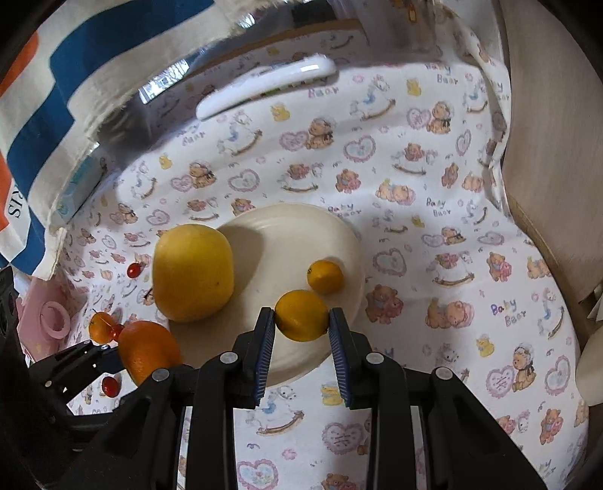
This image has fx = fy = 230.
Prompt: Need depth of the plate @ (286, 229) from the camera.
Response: From the viewpoint of this photo, the plate @ (286, 229) is 245 millimeters away.

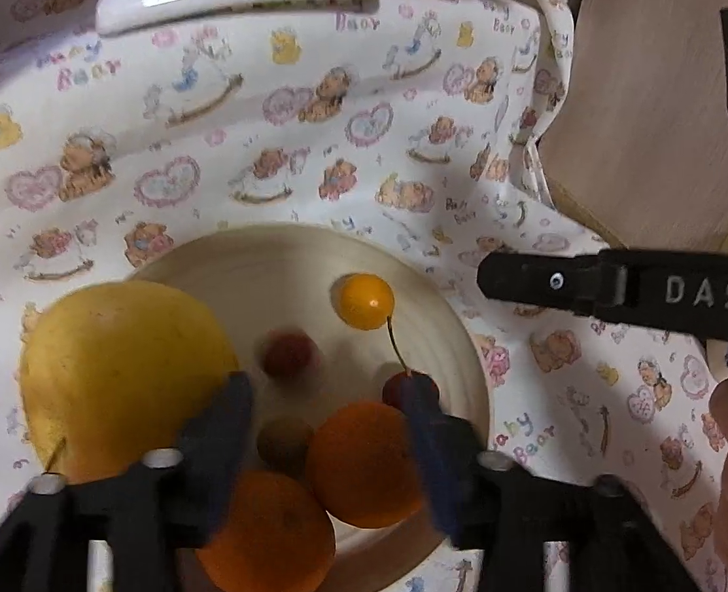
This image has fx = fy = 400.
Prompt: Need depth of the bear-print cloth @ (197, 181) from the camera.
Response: From the viewpoint of this photo, the bear-print cloth @ (197, 181) is 195 millimeters away.

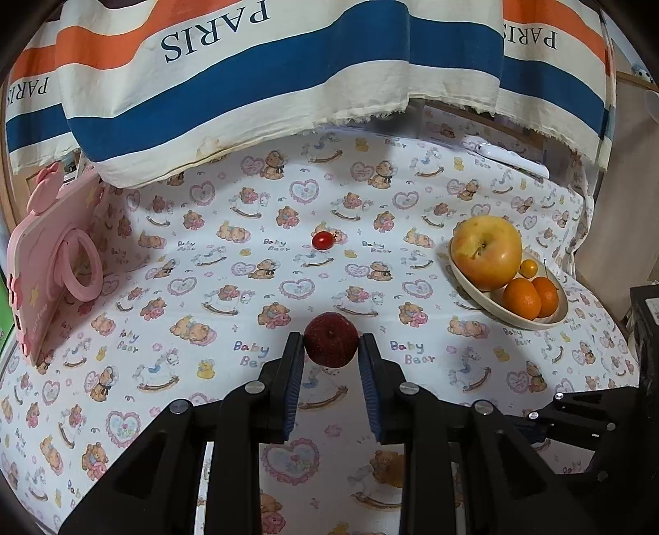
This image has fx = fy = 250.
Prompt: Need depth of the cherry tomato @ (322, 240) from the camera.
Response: From the viewpoint of this photo, the cherry tomato @ (322, 240) is 312 millimeters away.

